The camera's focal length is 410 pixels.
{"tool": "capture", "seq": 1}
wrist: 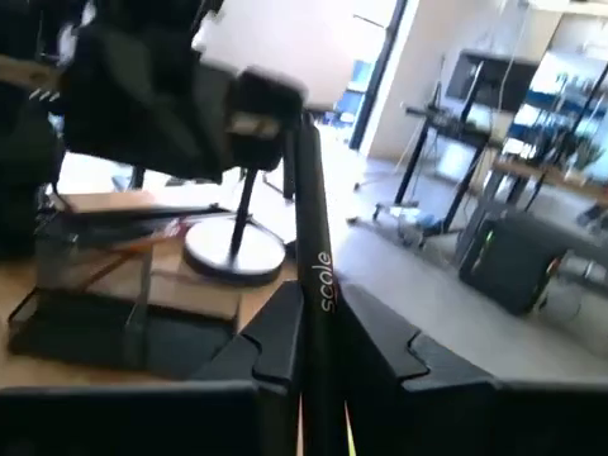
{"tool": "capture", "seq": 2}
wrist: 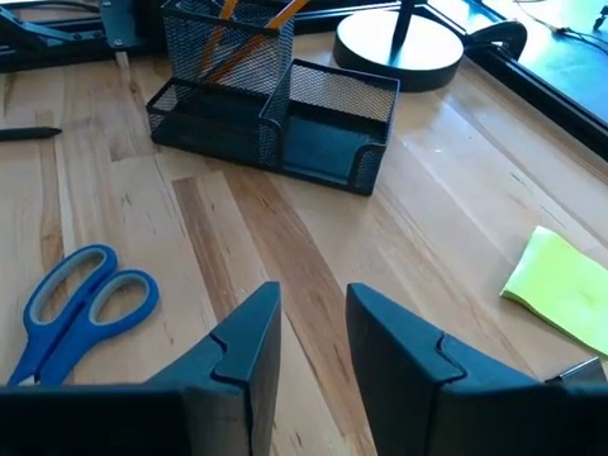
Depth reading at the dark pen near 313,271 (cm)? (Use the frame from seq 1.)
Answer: It's roughly 10.4 centimetres from the lens.
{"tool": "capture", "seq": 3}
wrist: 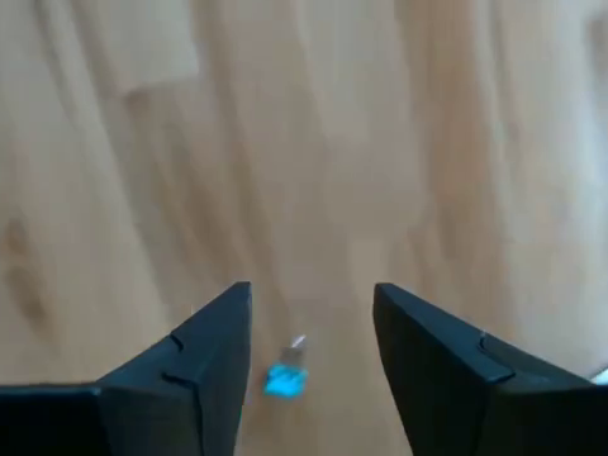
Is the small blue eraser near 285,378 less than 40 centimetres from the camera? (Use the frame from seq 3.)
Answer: yes
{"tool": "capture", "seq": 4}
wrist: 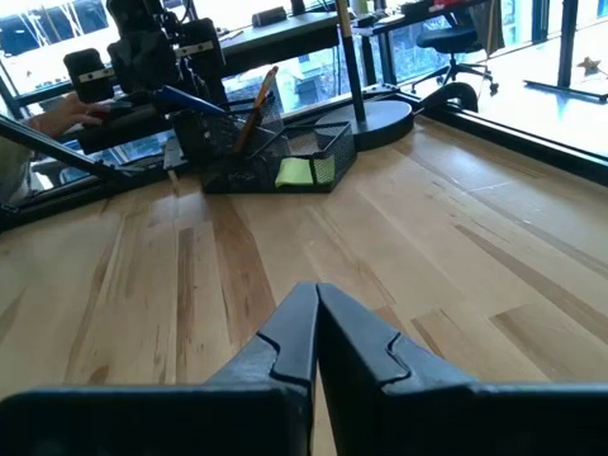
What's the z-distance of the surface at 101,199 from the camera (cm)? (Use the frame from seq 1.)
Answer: Maybe 66.8 centimetres.
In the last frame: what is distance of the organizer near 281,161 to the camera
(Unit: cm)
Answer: Estimated at 56.6 centimetres.
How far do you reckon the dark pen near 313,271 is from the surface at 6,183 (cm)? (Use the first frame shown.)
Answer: 49.0 centimetres or so.
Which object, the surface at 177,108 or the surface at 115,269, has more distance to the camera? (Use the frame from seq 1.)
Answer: The surface at 115,269 sits farther back.
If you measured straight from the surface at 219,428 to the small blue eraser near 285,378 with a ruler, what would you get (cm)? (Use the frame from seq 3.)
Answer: roughly 13.1 centimetres
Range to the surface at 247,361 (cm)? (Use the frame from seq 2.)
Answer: The camera is 6.3 centimetres from the surface at 247,361.
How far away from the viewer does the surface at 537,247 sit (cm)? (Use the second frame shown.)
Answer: The camera is 32.1 centimetres from the surface at 537,247.
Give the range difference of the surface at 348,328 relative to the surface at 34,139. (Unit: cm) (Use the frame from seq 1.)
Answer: My estimate is -35.5 centimetres.
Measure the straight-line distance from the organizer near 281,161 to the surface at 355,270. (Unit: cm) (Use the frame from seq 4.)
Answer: Somewhere around 24.8 centimetres.
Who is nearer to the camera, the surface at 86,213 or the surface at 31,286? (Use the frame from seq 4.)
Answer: The surface at 31,286 is closest.
